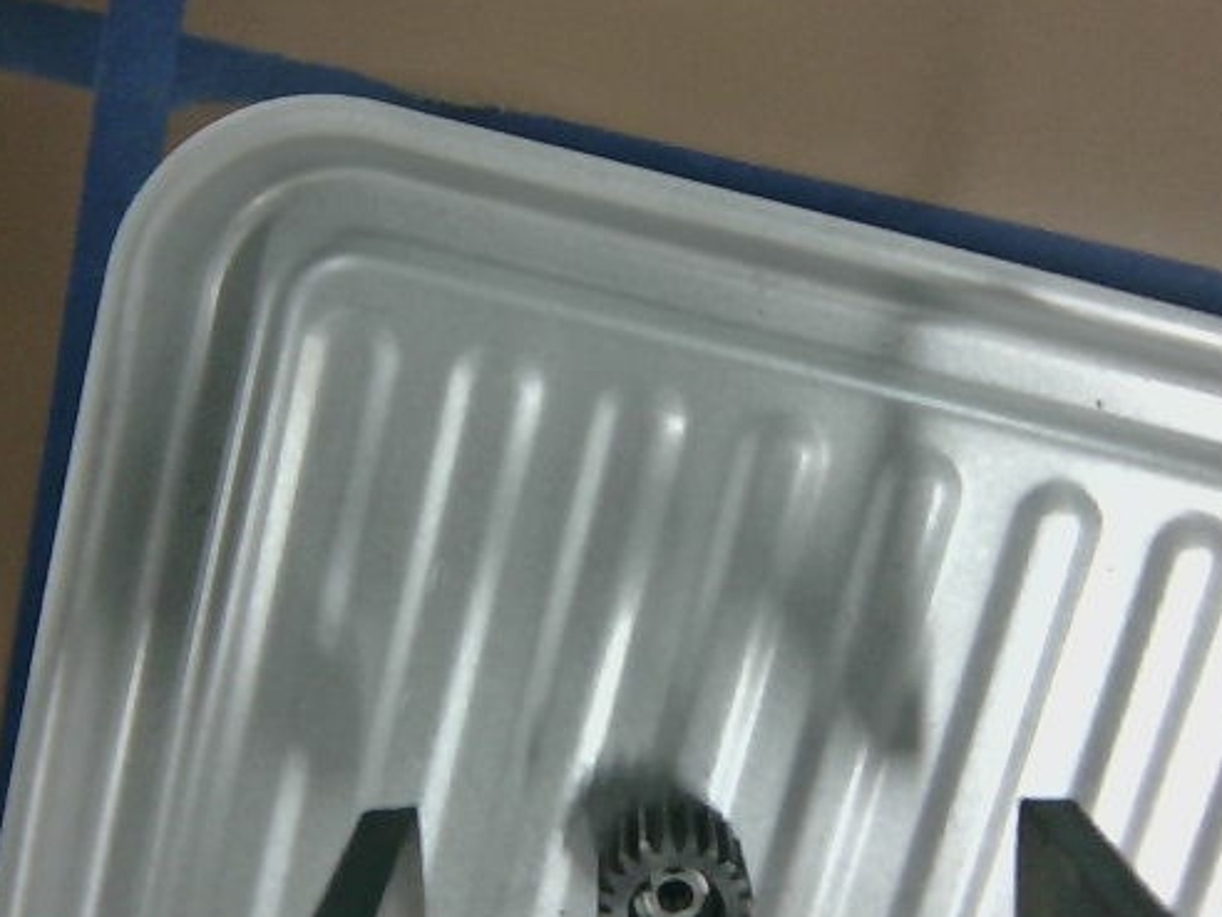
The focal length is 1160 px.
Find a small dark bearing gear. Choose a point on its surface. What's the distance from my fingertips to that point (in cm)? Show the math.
Where the fingertips would meet: at (713, 846), depth ~ 16.0 cm
Small dark bearing gear: at (676, 883), depth ~ 16.2 cm
Ahead = object depth - fingertip depth = 16.2 - 16.0 = 0.2 cm
Right of the fingertips ~ -0.5 cm
Down from the fingertips ~ 0.6 cm
Straight-line distance = sqrt(ahead**2 + right**2 + down**2) = sqrt(0.2**2 + (-0.5)**2 + 0.6**2) = 0.8 cm
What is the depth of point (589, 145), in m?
0.15
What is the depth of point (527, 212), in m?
0.15
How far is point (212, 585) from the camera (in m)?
0.16
